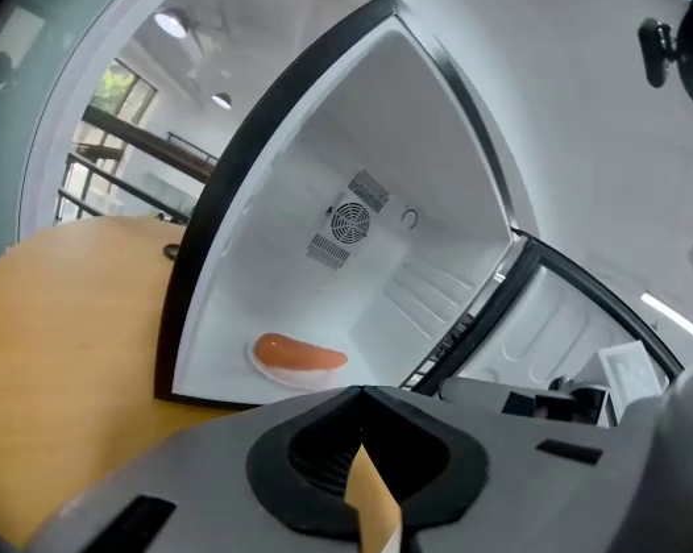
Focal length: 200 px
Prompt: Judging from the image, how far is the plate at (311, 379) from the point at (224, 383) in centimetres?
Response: 13.9cm

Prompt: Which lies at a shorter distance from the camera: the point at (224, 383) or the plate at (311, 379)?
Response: the point at (224, 383)

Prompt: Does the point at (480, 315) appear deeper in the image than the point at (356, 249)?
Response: nope

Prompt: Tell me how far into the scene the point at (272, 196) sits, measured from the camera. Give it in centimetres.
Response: 32.5cm

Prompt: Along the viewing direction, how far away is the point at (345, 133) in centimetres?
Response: 31.4cm

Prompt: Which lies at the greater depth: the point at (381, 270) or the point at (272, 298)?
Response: the point at (381, 270)

